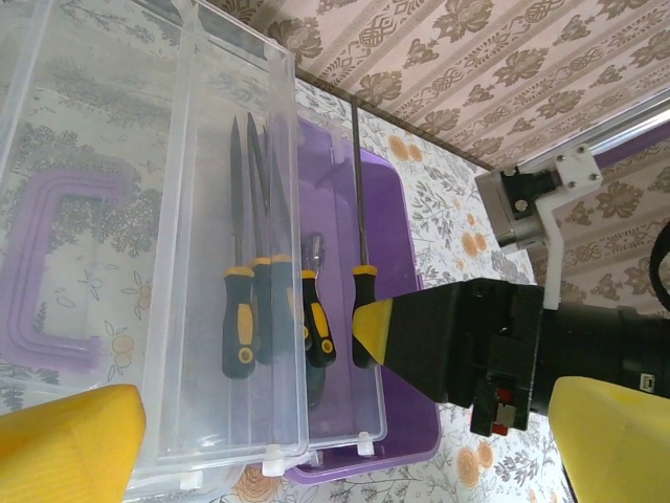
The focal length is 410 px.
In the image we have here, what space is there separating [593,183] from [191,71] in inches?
8.03

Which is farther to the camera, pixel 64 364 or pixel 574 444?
pixel 64 364

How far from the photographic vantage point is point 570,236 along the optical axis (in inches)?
29.97

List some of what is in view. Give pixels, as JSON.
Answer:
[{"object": "clear lid", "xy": [209, 210]}]

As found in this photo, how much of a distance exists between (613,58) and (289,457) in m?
0.666

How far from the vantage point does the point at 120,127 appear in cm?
30.5

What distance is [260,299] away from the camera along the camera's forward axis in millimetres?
226

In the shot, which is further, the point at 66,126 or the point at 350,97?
the point at 350,97

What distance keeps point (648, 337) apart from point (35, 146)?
0.354m

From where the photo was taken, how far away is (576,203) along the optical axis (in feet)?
2.488

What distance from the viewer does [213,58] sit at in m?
0.233

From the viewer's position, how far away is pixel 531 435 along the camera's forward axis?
1.795ft

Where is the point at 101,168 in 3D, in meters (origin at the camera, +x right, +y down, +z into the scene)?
(-0.167, -0.059, 0.284)

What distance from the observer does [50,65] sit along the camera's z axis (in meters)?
0.285

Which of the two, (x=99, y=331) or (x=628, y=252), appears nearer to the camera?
(x=99, y=331)

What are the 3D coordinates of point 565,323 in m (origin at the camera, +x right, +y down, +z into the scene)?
(0.102, 0.032, 0.181)

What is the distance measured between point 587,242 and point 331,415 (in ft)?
2.247

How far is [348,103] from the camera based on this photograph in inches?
21.99
